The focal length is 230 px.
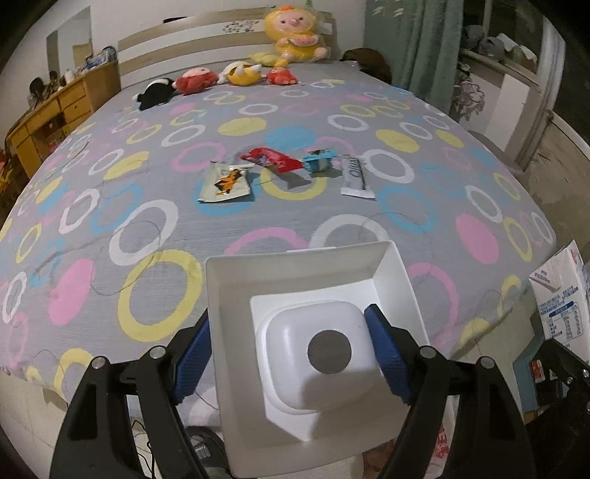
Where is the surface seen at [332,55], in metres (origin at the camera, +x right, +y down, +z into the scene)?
(0.337, -1.627, 1.372)

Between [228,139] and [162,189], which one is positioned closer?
[162,189]

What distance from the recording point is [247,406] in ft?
0.294

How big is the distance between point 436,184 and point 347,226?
9.16 inches

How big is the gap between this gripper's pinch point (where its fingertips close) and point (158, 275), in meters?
0.166

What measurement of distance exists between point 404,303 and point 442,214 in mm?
268

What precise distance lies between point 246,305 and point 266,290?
0.014 metres

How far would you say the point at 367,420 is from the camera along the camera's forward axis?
8.6 cm

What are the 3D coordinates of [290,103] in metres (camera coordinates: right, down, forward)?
(-0.008, -0.415, 0.554)

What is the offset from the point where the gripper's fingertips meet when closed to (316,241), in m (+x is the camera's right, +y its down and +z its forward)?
(0.026, -0.042, 0.118)

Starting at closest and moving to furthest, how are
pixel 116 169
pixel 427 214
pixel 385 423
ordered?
pixel 385 423, pixel 427 214, pixel 116 169

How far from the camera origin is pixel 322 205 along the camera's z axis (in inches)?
11.35

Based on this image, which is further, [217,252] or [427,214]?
[427,214]

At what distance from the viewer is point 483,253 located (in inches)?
9.85

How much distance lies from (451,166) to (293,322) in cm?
51.9

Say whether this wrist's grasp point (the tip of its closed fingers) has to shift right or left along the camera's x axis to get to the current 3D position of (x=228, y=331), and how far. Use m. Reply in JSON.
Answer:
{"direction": "left", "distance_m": 0.032}

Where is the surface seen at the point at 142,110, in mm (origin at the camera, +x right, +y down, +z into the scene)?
(-593, -541, 619)

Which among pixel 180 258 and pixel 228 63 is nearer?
pixel 180 258

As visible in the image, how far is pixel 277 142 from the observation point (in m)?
0.389

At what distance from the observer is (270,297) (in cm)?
11.9

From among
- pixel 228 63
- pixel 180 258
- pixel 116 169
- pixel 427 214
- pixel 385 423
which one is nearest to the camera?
pixel 385 423

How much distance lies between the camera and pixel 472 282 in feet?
0.727

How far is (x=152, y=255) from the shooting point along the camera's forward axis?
228mm

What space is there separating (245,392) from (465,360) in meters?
0.239

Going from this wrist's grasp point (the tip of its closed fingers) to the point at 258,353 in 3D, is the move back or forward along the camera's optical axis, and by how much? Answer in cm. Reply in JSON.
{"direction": "back", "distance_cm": 2.9}

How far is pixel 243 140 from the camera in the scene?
39.3cm

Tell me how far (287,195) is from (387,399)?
260mm
